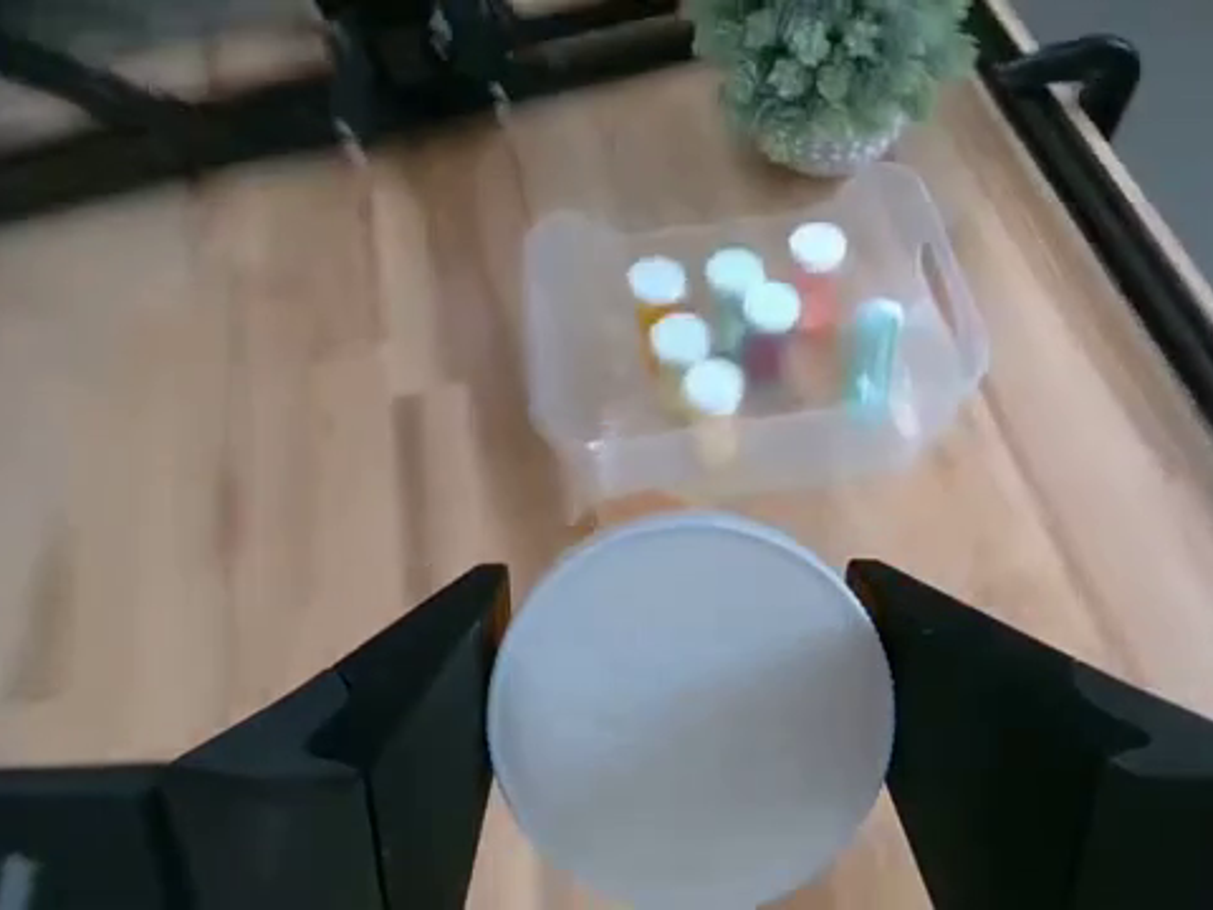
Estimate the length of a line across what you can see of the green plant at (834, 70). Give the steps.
Actual size ≈ 12.7 cm
Endpoints: (724, 70), (966, 70)
Apparent size = 966 - 724 = 242 px
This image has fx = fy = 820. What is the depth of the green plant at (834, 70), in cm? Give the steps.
Distance = focal length × actual size / apparent size = 820 × 12.7 / 242 = 43.0 cm
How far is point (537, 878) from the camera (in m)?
0.340
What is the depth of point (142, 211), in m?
0.558
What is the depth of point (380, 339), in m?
0.482
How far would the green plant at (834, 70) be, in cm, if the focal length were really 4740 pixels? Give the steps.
Distance = focal length × actual size / apparent size = 4740 × 12.7 / 242 = 248.8 cm
